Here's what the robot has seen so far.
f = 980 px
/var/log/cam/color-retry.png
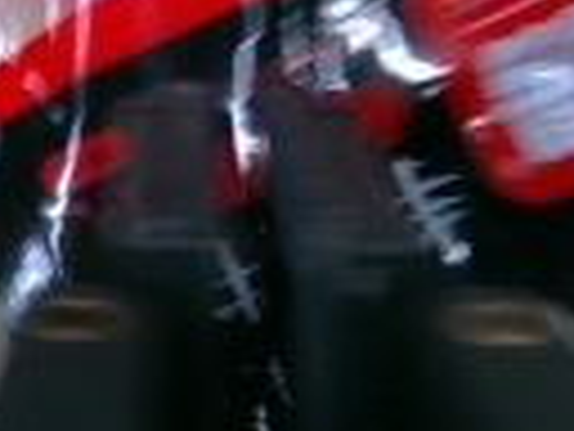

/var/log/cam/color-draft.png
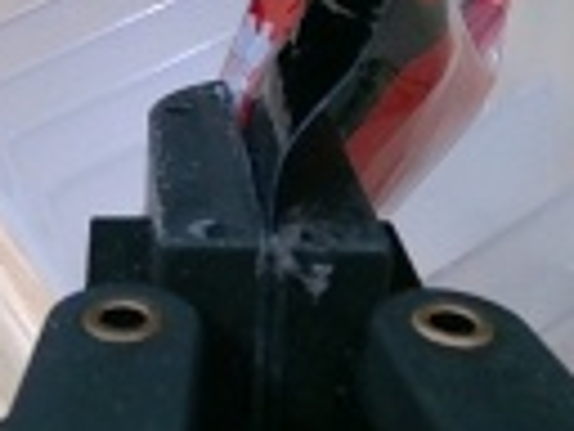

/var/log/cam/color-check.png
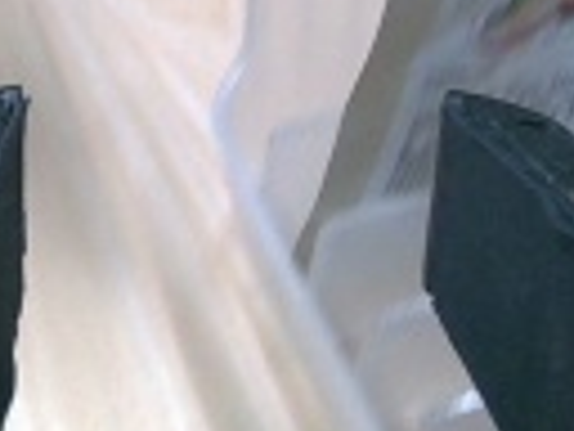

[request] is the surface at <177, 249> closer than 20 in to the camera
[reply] Yes
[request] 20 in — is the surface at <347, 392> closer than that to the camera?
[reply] Yes
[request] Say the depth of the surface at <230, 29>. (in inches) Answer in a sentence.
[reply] Looking through the camera, the surface at <230, 29> is about 13.6 in away.
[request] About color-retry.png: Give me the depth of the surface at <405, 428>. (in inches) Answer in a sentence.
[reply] Measured from the camera, the surface at <405, 428> is 3.0 in away.
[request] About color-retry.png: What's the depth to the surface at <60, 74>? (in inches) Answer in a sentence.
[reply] Relative to the camera, the surface at <60, 74> sits at a depth of 4.8 in.
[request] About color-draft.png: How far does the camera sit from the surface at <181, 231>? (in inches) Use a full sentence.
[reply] The camera's distance to the surface at <181, 231> comes out to 3.1 in.
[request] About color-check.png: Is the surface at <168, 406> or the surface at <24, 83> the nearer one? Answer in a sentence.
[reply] Looking at the surface at <168, 406> and the surface at <24, 83>, what sits nearer the lens is the surface at <168, 406>.
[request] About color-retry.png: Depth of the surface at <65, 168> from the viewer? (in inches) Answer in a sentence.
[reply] The range from the camera to the surface at <65, 168> is 4.5 in.
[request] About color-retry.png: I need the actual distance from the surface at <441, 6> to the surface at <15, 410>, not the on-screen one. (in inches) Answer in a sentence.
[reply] Measured point to point, the surface at <441, 6> and the surface at <15, 410> are 3.2 in apart.
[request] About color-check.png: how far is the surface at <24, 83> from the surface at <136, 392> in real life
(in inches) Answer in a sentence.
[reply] Measured in 3D, the distance from the surface at <136, 392> to the surface at <24, 83> is 4.7 in.
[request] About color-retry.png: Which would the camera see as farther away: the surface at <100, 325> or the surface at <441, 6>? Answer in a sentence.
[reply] Of the surface at <100, 325> and the surface at <441, 6>, the one with the larger depth is the surface at <441, 6>.
